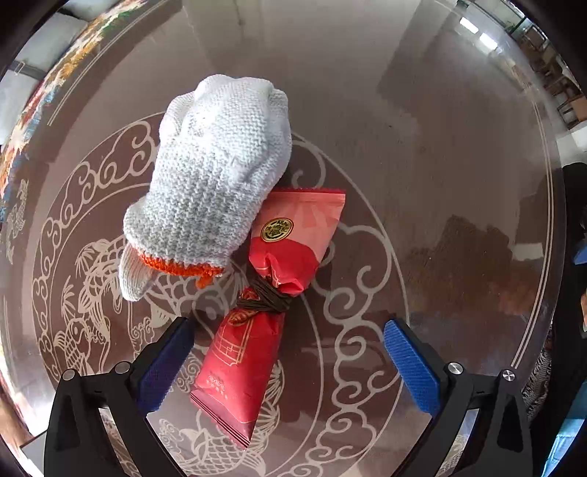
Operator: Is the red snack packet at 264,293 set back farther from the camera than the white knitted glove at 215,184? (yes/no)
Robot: yes
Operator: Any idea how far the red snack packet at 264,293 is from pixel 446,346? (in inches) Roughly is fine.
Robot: Around 5 inches, point to point.
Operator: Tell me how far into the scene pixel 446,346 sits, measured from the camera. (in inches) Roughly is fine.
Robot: The depth is 5 inches.
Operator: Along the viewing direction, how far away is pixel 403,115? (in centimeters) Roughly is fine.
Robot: 12 centimeters.
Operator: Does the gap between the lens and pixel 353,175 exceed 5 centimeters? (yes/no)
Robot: yes
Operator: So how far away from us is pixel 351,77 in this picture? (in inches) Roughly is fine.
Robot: It's roughly 5 inches from the lens.
